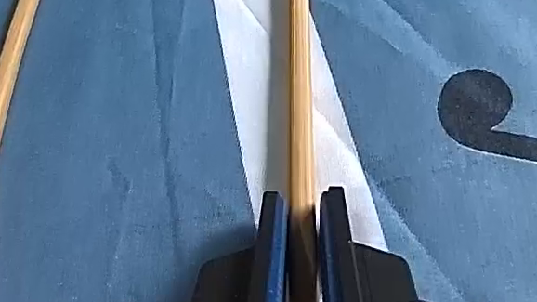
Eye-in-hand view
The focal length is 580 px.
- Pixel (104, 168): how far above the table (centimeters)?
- around 0.0 cm
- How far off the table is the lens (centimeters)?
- around 12.4 cm
